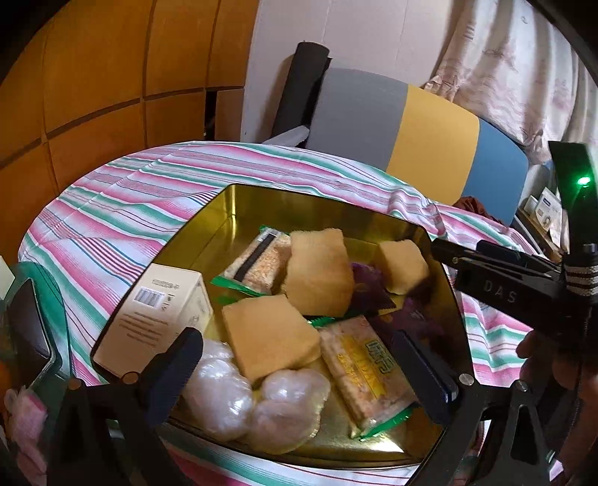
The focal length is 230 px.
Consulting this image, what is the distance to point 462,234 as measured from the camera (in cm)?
41.1

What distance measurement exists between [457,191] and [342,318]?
1.001 meters

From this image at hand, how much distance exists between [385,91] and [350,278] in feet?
3.255

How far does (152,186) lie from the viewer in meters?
0.364

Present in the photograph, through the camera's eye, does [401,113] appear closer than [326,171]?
No

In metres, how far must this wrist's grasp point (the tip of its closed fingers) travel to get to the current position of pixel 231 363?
0.055

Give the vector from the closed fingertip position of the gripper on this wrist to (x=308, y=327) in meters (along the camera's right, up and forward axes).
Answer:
(0.008, -0.013, 0.032)

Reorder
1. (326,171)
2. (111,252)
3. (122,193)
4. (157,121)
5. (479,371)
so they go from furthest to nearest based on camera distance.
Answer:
(157,121) → (326,171) → (122,193) → (111,252) → (479,371)

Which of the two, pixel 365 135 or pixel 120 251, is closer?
pixel 120 251

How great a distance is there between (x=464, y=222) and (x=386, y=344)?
419mm

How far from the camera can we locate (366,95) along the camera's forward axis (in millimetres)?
771

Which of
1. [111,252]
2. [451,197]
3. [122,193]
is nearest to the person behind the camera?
[111,252]

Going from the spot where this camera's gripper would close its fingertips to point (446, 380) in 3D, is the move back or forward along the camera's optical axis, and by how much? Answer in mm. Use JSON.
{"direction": "back", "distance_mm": 69}

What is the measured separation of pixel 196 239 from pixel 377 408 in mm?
237

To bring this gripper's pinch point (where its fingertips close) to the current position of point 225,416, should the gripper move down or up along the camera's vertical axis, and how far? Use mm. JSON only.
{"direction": "down", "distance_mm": 48}

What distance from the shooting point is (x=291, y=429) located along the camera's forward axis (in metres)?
0.102

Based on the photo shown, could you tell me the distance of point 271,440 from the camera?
97 mm

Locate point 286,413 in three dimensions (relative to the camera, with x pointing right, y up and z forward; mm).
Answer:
(-6, -87, 110)

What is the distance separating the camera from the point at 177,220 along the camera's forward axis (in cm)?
29.2

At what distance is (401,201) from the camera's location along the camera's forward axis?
16.26 inches

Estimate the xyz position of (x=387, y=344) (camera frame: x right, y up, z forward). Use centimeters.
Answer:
(7.9, -7.2, 18.0)

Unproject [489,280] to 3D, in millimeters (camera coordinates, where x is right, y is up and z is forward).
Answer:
(104, -11, 92)

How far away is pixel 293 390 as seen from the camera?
12.6 centimetres

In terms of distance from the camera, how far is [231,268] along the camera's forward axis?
0.706 ft

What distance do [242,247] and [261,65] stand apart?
4.306ft

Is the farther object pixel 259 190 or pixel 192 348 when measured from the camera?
pixel 259 190

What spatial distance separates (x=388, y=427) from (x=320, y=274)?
13.6 cm
